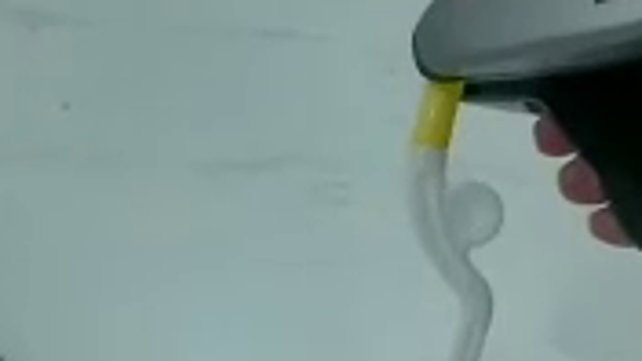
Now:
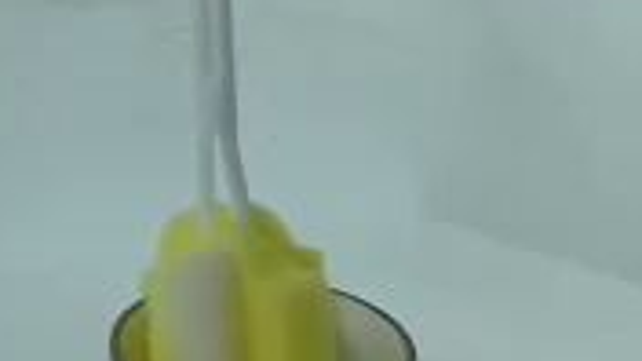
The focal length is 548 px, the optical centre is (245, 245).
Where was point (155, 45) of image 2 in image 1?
[316, 203]
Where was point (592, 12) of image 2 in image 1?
out of view
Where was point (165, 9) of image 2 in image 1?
[327, 170]
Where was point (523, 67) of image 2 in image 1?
out of view
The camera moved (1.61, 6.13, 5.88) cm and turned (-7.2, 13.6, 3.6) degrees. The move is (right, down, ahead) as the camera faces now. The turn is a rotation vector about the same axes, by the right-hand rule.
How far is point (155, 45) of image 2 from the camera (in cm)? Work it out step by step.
Match in image 1: (316, 203)
Lens distortion: too large to triangulate
Depth: about 42.2 cm
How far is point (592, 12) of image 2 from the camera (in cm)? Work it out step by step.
Match in image 1: out of view, so can't triangulate
Depth: about 80.1 cm
